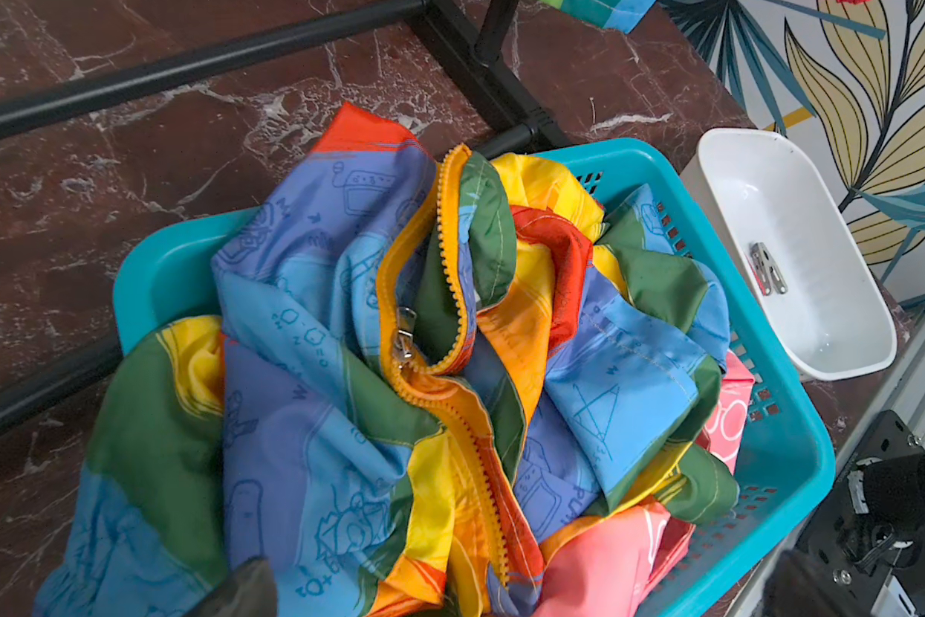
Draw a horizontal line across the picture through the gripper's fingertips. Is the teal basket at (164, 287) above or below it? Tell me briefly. The teal basket at (164, 287) appears above the gripper's fingertips in the picture.
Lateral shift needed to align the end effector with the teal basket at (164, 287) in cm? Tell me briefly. Probably 16.5 cm left.
